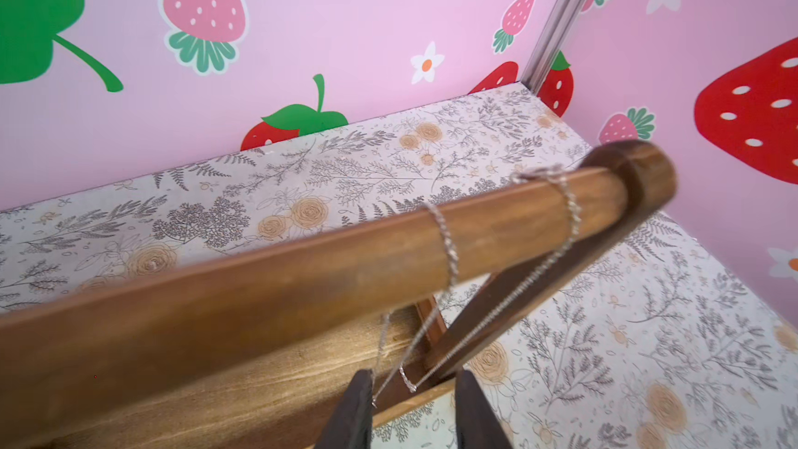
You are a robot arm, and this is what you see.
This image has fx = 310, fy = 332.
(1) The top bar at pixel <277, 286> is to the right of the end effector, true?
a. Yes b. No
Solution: b
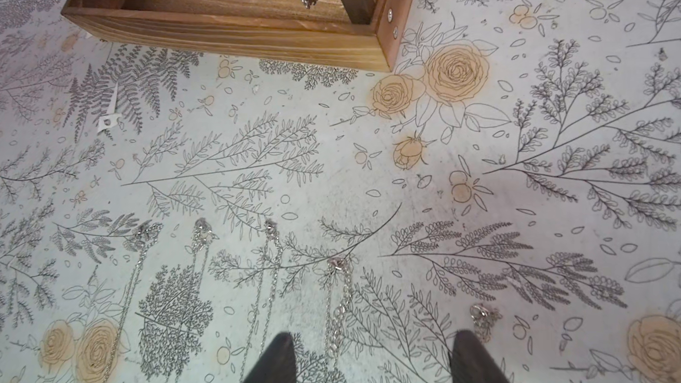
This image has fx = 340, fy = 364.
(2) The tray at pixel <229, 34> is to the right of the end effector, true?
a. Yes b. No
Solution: b
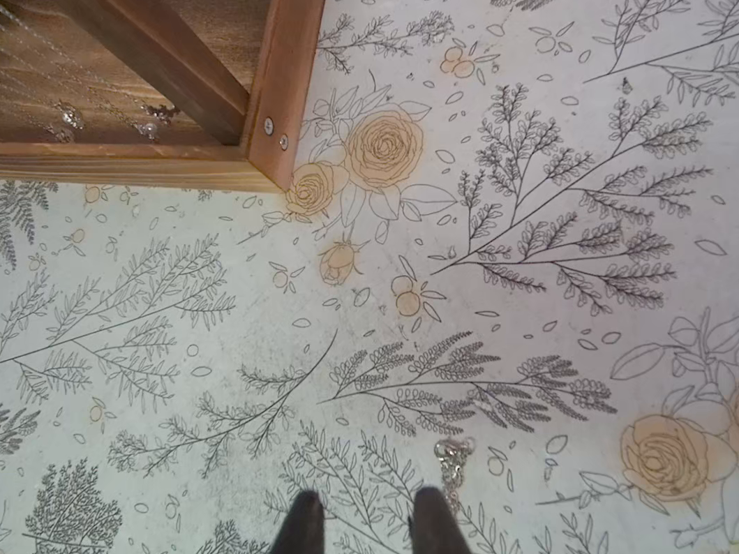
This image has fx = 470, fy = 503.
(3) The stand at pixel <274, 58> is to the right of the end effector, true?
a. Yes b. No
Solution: b
